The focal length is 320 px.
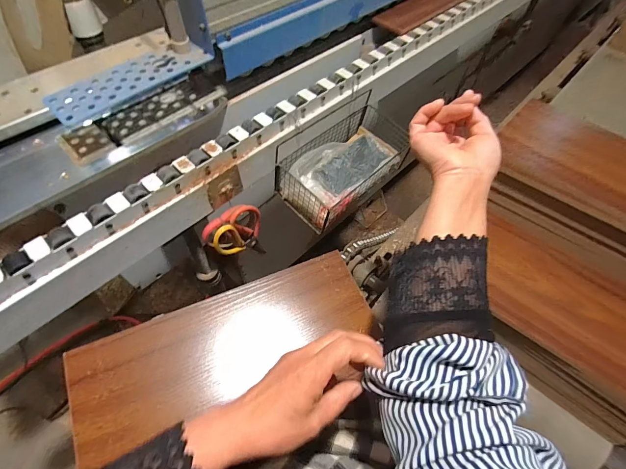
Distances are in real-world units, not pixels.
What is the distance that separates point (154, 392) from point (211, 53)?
1.588ft

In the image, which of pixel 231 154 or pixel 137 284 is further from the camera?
pixel 137 284

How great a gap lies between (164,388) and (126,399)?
4.2cm

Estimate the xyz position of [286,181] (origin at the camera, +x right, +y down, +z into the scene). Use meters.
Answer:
(-0.050, -0.098, 0.598)

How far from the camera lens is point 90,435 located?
14.08 inches

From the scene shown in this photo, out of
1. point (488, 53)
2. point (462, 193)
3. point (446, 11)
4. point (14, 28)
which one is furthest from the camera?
point (488, 53)

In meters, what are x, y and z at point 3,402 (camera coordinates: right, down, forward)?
(-1.023, 0.554, 1.068)

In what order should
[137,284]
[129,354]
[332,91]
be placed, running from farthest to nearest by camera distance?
[137,284], [332,91], [129,354]

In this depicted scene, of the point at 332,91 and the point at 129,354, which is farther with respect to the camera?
the point at 332,91

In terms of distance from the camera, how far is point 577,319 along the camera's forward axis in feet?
1.596

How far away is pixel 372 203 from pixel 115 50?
1.163 m

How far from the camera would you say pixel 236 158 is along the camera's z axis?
1.667ft

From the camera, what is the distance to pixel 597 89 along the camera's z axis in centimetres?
96.2

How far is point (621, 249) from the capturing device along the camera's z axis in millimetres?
508

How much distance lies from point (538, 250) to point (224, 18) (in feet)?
2.043

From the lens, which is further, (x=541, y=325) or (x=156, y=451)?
(x=541, y=325)

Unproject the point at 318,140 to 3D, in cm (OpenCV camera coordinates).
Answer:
(1.0, -18.4, 62.8)

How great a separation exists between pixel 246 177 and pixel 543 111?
57.0cm

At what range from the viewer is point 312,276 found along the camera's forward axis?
0.486 meters

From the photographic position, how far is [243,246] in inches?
24.79

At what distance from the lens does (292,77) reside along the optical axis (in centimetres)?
70.1

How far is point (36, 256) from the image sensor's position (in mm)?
379

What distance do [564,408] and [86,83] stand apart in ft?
2.800
